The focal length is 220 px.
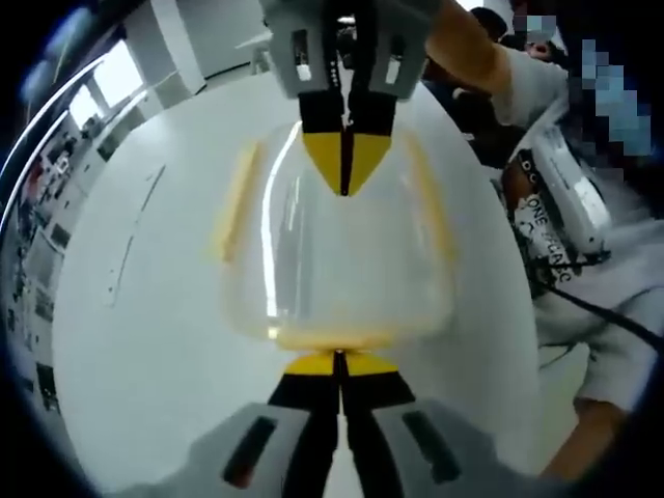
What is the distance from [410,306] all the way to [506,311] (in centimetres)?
11.0

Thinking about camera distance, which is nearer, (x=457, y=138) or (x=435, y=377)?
(x=435, y=377)

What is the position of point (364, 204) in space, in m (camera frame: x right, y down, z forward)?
(0.030, -0.047, 0.231)

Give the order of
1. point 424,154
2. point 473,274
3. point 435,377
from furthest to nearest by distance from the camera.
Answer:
point 424,154
point 473,274
point 435,377

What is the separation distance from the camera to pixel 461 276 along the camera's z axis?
188mm

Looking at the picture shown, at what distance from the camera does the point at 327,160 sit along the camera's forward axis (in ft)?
0.379

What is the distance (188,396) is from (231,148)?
35.9 centimetres

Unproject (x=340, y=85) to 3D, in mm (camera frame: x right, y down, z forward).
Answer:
(2, -83, 89)

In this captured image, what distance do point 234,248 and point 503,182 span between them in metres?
0.424

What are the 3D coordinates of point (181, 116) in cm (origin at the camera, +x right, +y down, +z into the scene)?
(-48.2, -40.8, 45.5)

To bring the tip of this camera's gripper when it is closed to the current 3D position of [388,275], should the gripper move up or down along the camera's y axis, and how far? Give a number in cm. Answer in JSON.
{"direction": "up", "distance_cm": 2.6}

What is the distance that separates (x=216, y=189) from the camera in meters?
0.267

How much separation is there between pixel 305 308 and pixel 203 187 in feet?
0.783

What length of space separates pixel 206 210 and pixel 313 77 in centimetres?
23.5

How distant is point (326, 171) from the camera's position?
0.122m

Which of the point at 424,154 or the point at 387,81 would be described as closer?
the point at 387,81

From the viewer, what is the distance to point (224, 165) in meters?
0.290

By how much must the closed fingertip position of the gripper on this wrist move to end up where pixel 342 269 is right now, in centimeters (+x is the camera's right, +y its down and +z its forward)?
(0.8, -3.1, 7.7)

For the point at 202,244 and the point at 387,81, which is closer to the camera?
the point at 387,81

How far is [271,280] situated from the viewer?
20.2cm

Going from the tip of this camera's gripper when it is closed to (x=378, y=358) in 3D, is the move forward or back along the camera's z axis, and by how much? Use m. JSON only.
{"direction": "back", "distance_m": 0.034}

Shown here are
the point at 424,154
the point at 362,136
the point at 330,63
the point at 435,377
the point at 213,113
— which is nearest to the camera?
the point at 330,63

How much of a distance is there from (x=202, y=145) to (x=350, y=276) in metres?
0.376

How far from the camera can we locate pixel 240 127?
341mm

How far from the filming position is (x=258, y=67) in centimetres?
199.2

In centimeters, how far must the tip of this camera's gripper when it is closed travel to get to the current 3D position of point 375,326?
6.4

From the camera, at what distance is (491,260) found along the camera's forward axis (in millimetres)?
191
